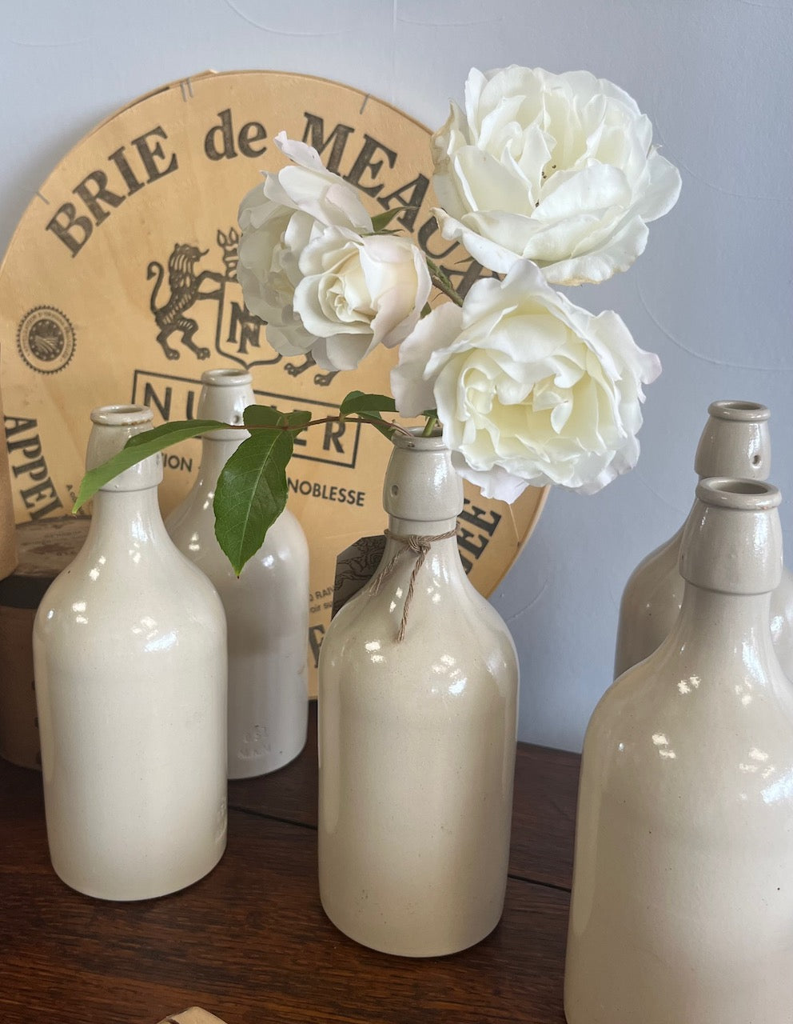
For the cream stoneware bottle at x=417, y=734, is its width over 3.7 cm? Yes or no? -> Yes
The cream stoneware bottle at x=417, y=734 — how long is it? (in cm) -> 22.3
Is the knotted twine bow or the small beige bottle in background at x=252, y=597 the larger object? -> small beige bottle in background
